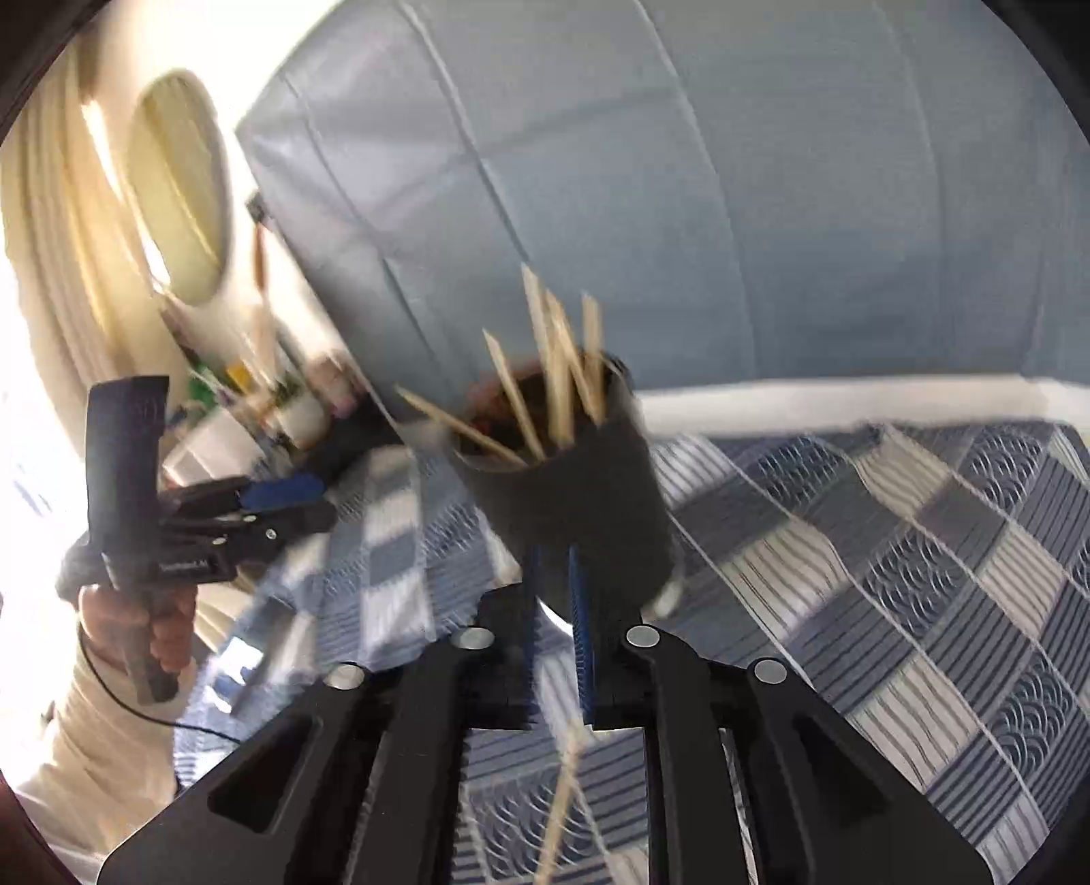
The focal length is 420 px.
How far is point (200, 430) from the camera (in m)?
0.499
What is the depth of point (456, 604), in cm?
34.3
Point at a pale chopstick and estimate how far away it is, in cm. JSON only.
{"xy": [509, 382], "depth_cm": 25.6}
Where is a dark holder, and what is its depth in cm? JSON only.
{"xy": [596, 499], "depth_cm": 20.0}
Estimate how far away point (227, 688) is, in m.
0.337
